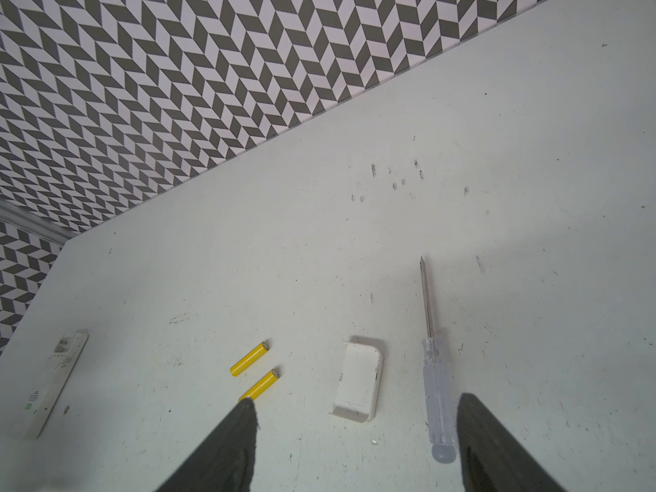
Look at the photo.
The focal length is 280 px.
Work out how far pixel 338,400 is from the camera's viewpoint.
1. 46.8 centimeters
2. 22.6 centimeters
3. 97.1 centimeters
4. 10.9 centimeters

2.

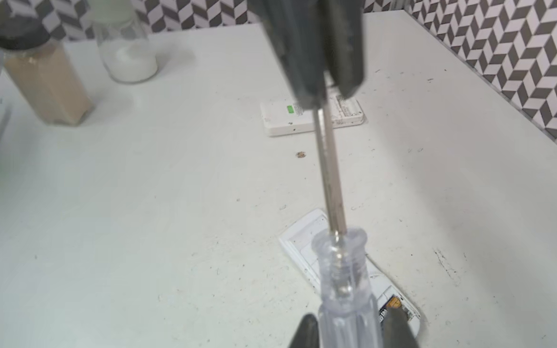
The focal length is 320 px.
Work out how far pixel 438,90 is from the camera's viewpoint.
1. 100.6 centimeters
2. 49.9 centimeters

2.

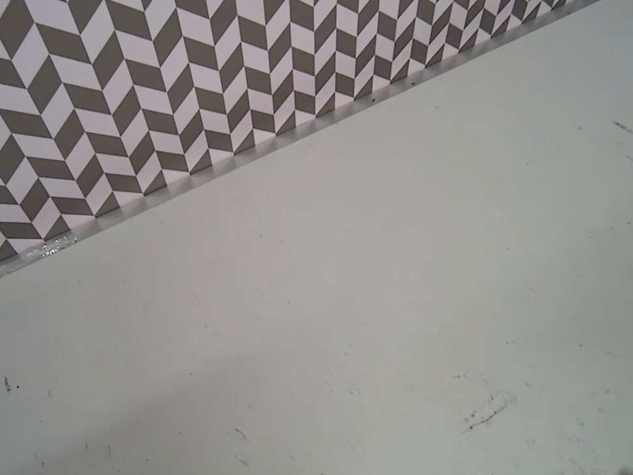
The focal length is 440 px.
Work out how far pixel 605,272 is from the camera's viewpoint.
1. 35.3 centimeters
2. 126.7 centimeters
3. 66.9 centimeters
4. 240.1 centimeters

1.

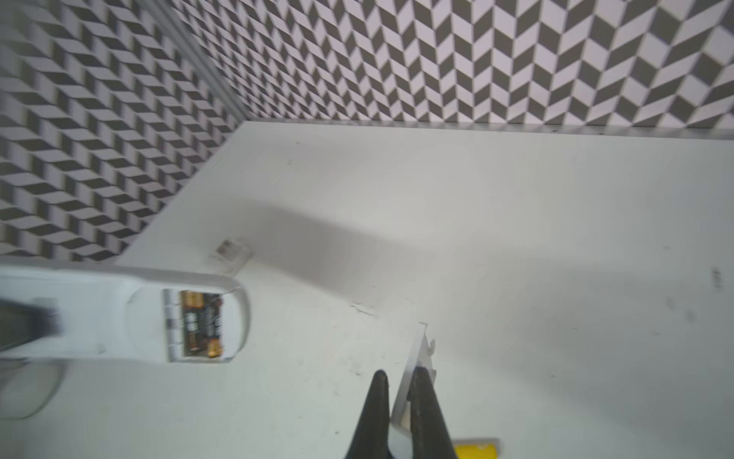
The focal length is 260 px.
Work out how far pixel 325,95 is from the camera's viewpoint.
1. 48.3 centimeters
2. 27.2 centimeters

1.

